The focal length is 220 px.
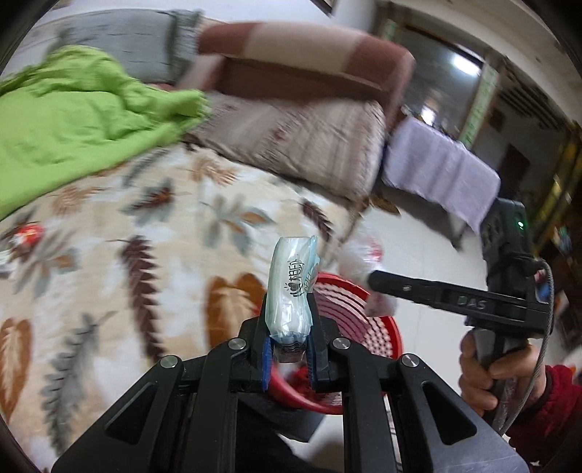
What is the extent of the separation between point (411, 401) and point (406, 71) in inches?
31.97

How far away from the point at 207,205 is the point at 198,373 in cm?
37.1

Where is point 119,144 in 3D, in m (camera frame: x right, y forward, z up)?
(-0.481, 0.448, 0.276)

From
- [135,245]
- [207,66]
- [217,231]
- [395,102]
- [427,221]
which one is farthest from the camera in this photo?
[427,221]

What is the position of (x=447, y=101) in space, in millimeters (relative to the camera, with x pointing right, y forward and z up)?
(2367, 2209, 2111)

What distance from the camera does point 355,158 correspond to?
51.2 cm

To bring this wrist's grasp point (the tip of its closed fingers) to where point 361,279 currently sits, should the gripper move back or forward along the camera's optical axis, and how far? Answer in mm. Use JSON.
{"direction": "forward", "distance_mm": 69}

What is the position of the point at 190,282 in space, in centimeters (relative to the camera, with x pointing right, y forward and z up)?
(-13.0, 26.8, -5.3)

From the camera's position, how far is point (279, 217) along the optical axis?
0.434 meters

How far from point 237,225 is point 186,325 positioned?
20.3 centimetres

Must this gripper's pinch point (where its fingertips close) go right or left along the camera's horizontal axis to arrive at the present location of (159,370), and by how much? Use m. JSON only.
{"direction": "left", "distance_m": 0.045}

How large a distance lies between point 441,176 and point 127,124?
198.8 centimetres

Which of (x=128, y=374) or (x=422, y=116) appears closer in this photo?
(x=128, y=374)

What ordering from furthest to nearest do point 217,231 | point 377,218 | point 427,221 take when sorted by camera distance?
point 427,221 > point 377,218 > point 217,231

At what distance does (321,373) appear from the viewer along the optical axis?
6.8 cm

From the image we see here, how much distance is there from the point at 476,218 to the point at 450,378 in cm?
142.0

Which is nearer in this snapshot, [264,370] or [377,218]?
[264,370]

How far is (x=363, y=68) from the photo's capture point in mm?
498

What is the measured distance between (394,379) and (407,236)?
1.612 metres

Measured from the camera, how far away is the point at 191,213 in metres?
0.377

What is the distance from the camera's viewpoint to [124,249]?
271mm

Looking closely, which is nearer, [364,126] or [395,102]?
[364,126]

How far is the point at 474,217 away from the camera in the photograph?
142.7 centimetres

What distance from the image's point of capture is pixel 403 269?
1.162m

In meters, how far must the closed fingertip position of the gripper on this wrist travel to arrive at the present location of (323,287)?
0.224

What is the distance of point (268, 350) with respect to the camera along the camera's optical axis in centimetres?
7.9

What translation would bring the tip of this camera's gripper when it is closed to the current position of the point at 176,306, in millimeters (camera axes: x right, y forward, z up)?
(-136, 108, -43)
